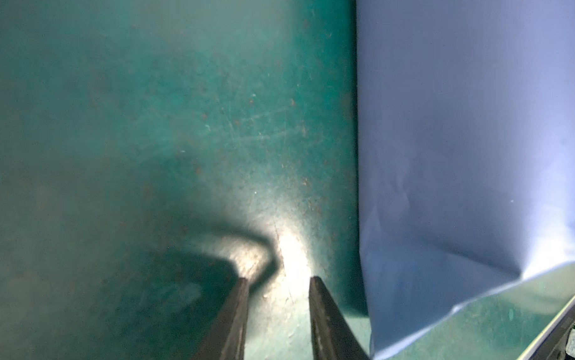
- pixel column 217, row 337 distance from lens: 6 centimeters
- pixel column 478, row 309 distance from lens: 21 centimeters
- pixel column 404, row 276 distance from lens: 10 centimeters
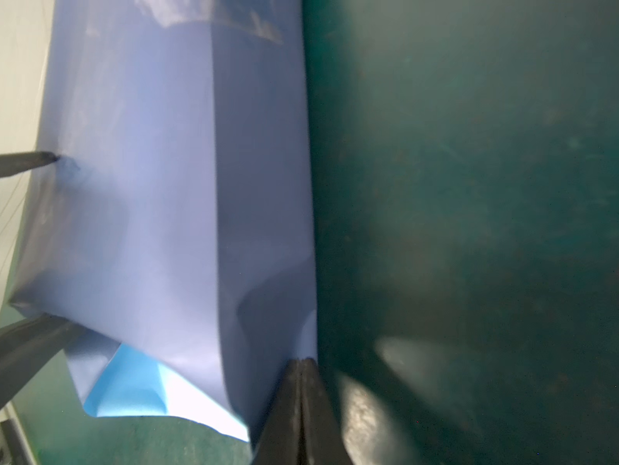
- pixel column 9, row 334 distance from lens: 10 centimeters
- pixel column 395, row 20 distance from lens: 12 centimeters
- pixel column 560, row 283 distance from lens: 8 centimeters
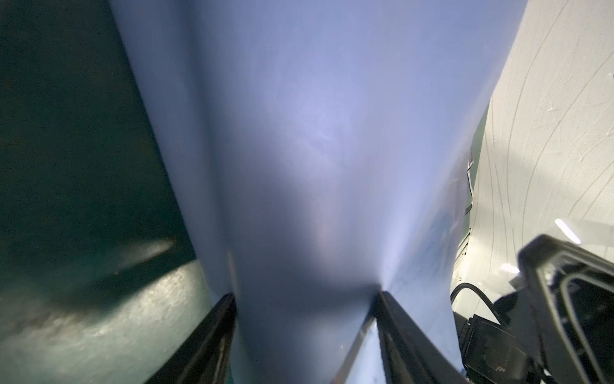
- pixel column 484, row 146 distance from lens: 51 centimeters
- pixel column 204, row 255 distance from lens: 9 centimeters
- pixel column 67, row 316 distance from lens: 8 centimeters
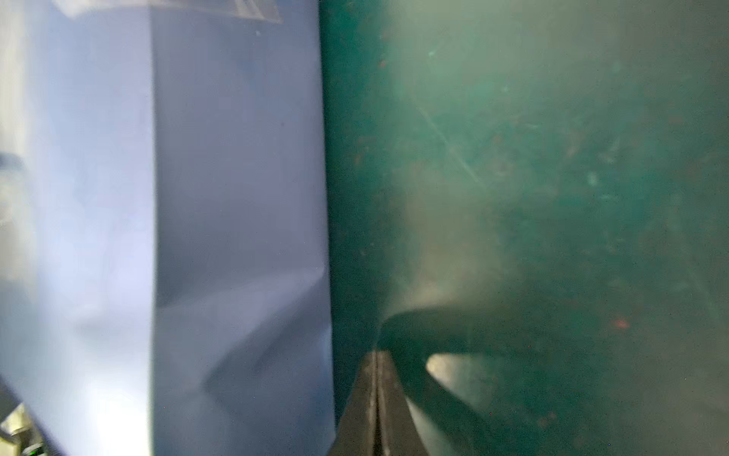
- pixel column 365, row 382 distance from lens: 8 centimeters
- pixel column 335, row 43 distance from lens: 12 centimeters
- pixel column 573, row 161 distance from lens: 7 centimeters
